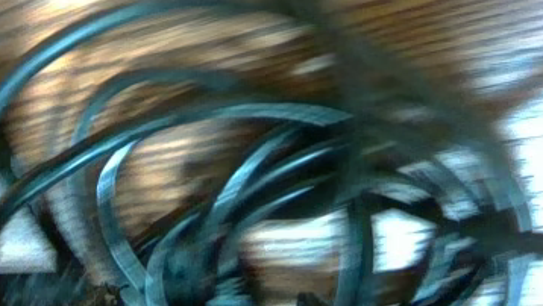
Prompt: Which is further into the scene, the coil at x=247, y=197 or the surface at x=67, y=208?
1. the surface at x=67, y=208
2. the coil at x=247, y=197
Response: 1

